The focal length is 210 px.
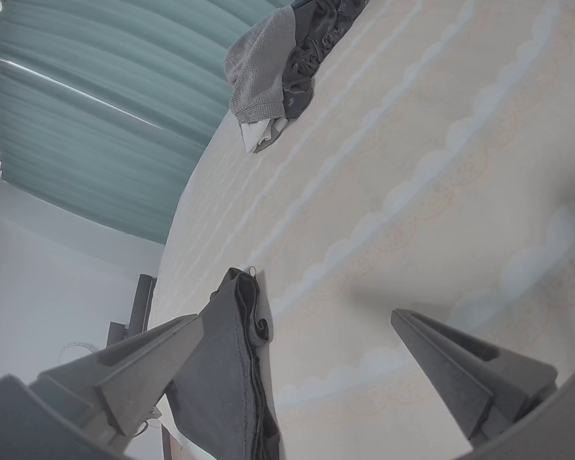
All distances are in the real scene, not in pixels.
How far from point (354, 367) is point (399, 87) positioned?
8.21 inches

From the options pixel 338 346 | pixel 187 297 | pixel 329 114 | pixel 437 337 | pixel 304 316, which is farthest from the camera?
pixel 187 297

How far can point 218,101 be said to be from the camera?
1334mm

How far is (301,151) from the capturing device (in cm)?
23.3

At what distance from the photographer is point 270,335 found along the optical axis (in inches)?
7.11

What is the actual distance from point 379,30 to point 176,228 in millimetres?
1159

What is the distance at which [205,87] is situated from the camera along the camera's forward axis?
1.24 meters

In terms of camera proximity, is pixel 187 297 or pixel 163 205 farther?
pixel 163 205

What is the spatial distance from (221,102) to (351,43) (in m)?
1.45

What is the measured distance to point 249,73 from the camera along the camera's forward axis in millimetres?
240

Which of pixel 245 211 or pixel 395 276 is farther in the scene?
pixel 245 211

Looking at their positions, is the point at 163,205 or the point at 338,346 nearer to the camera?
the point at 338,346

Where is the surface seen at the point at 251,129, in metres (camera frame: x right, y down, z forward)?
(-0.058, -0.158, 0.303)

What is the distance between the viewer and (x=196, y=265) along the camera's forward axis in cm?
46.5

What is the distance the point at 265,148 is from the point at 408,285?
12.03 inches

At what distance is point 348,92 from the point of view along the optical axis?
0.19 meters

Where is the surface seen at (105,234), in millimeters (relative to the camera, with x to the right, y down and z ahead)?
(-2263, 100, 2075)

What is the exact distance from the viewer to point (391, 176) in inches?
5.01

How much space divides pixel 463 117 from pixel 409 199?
0.06 metres

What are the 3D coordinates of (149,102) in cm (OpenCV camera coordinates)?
(-106.7, -95.1, 122.8)

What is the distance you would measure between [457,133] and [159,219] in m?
2.67

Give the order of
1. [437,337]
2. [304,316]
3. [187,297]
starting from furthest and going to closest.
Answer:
[187,297] → [304,316] → [437,337]

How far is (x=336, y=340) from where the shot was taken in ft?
0.41
